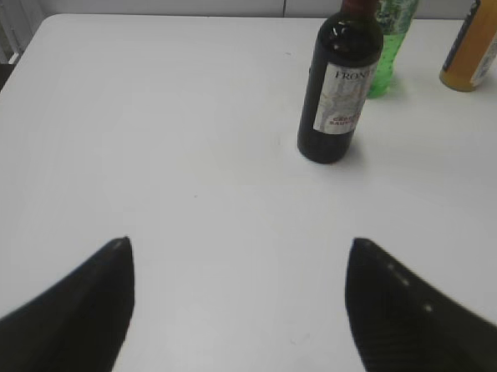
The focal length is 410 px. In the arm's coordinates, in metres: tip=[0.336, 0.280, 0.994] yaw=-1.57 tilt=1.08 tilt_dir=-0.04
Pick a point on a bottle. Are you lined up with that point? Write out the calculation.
Bottle: pixel (349, 42)
Going straight down, the gripper lands: below the picture
Gap right in the picture ≈ 0.103 m
Gap up in the picture ≈ 0.251 m
Picture right, in the arm's axes = (cos(yaw), sin(yaw)) = (cos(-1.57), sin(-1.57)) = (0.001, -1.000)
Picture up, in the arm's axes = (-sin(yaw), cos(yaw)) = (1.000, 0.001)
Move = gap right × picture right + gap up × picture up = 0.103 × (0.001, -1.000) + 0.251 × (1.000, 0.001) = (0.251, -0.103) m
Goal = tip + move = (0.336, 0.280) + (0.251, -0.103) = (0.587, 0.177) m
Distance to move = √(0.251² + (-0.103)²) = 0.271 m
Lined up (within 0.02 m)? 0.271 ≥ 0.02, so no
